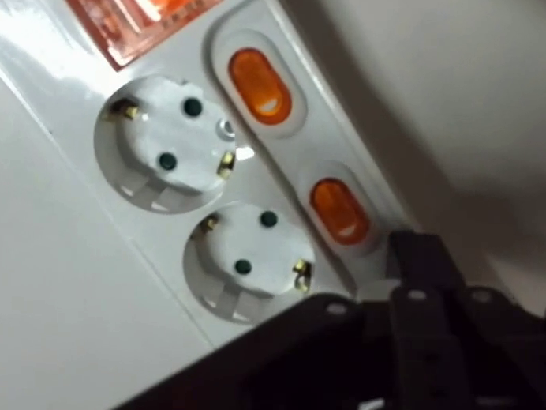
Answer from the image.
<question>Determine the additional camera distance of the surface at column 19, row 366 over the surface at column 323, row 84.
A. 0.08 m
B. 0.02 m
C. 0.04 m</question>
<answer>A</answer>
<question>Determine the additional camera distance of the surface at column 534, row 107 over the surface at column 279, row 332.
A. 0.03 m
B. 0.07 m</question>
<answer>B</answer>
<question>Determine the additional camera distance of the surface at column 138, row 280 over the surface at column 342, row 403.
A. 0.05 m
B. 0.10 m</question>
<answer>B</answer>
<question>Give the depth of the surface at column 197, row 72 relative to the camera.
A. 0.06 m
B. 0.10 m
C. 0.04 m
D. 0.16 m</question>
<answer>D</answer>
